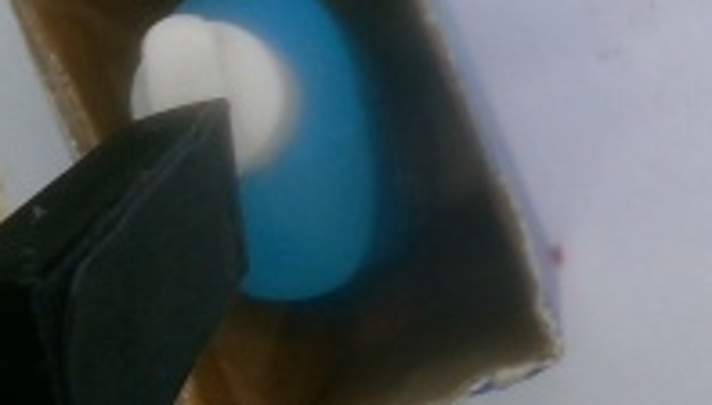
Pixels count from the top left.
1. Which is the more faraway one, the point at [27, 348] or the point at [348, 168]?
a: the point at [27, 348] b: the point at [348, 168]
b
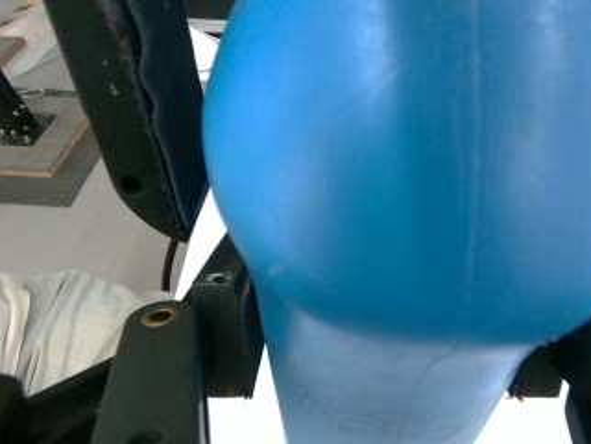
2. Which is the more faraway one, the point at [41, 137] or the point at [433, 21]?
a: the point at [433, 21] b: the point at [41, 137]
b
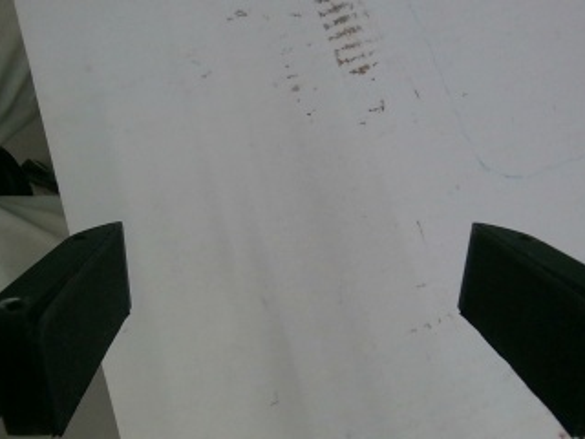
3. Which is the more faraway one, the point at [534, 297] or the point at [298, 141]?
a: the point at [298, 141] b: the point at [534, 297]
a
